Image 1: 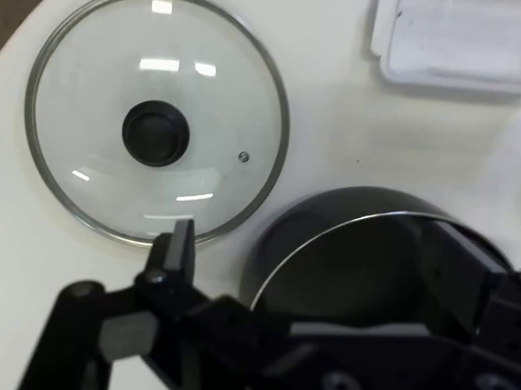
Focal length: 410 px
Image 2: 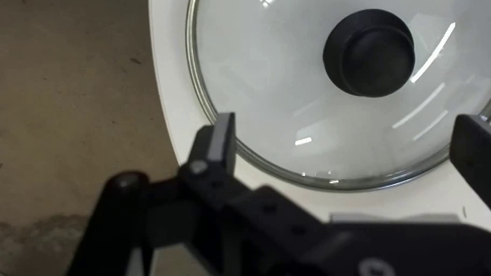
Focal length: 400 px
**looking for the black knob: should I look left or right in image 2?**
right

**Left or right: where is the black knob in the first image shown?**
left

